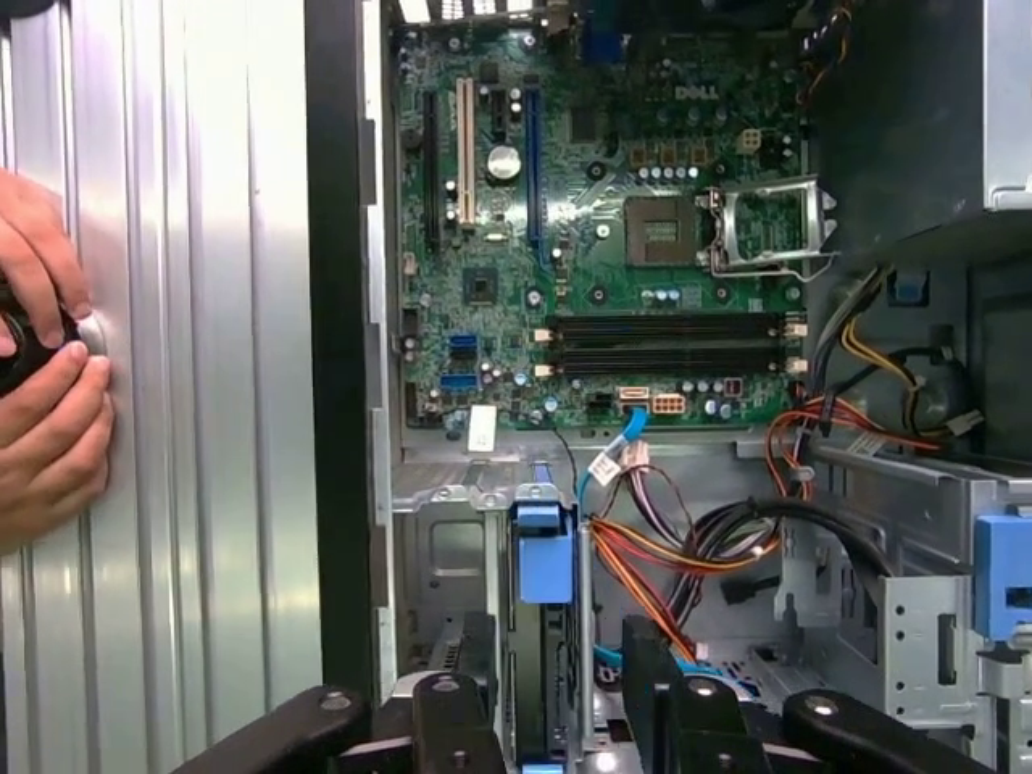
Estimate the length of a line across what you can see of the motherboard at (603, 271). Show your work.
Physical span ≈ 23.2 cm
Endpoints: (603, 42), (603, 426)
Span in the image = 426 - 42 = 384 px
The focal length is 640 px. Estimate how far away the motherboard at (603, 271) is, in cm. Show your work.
Depth = focal length × physical span / span in the image = 640 × 23.2 / 384 = 38.7 cm
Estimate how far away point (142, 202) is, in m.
0.406
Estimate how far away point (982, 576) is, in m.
0.241
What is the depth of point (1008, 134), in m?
0.244
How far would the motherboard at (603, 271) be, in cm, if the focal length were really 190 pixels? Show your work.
Depth = focal length × physical span / span in the image = 190 × 23.2 / 384 = 11.5 cm
